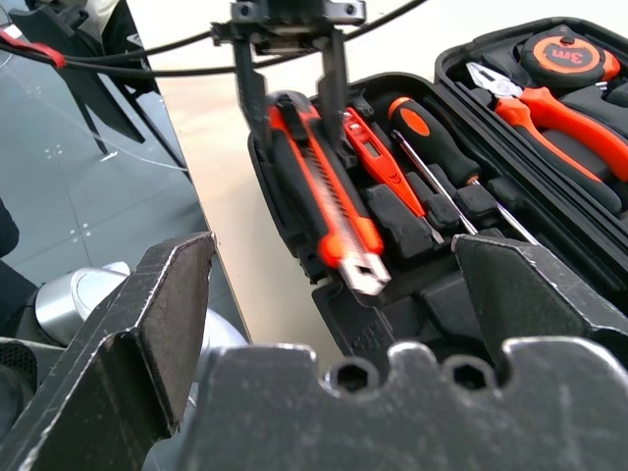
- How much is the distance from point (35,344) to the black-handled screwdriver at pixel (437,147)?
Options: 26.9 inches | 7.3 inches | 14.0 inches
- 14.0 inches
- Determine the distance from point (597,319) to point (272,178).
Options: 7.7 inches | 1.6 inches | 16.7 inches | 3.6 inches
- 7.7 inches
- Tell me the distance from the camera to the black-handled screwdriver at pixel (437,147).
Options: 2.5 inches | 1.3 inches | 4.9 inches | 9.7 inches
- 9.7 inches
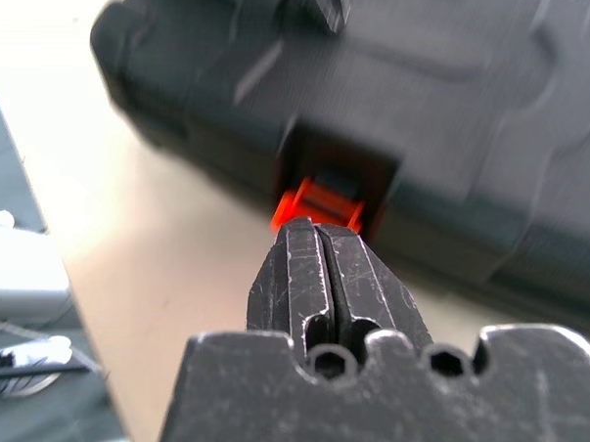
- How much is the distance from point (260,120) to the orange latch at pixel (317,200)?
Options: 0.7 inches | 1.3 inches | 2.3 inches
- 1.3 inches
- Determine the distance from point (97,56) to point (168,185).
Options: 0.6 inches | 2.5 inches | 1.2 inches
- 2.5 inches
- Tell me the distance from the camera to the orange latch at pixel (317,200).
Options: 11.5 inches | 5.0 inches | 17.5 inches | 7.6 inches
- 5.0 inches
